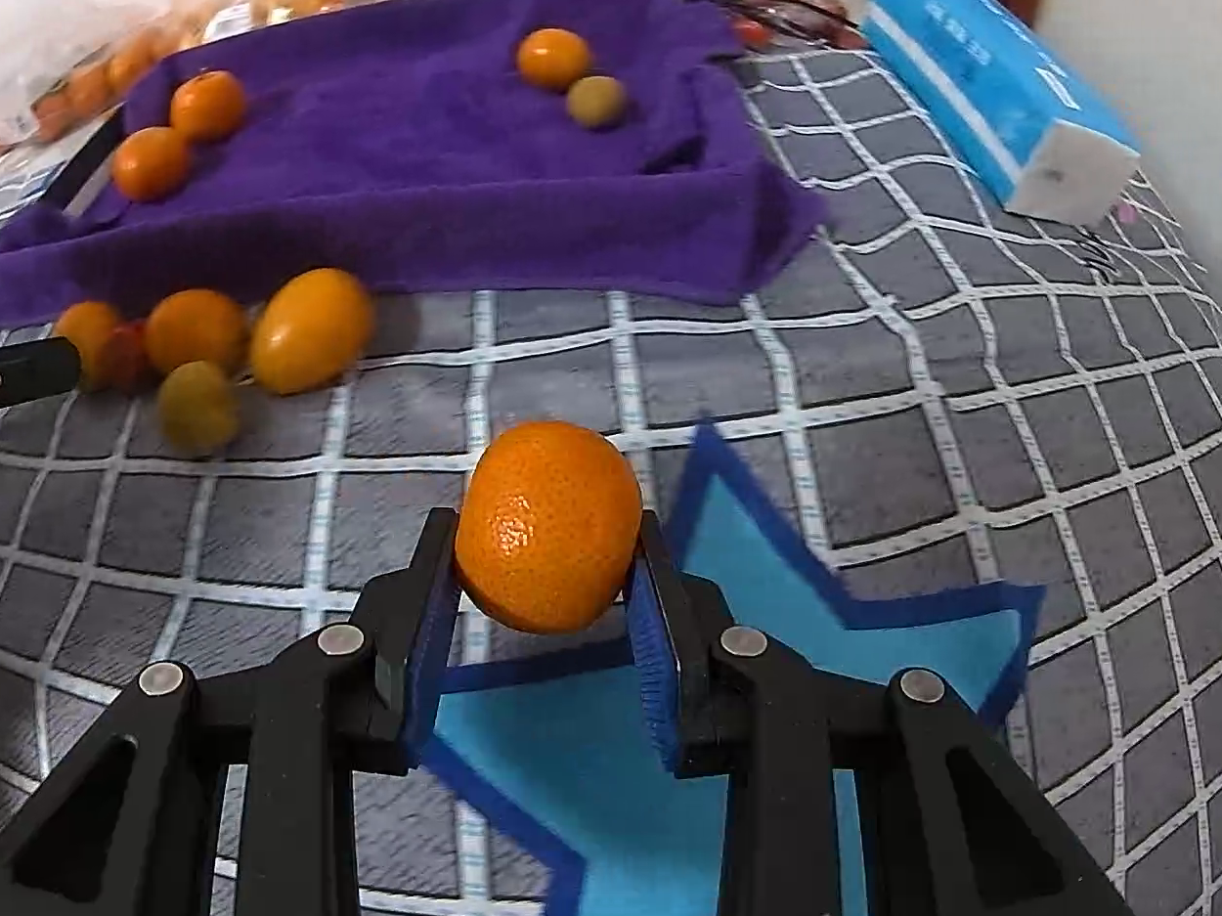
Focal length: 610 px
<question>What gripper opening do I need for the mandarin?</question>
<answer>0.031 m</answer>
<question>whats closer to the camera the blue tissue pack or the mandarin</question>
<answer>the mandarin</answer>
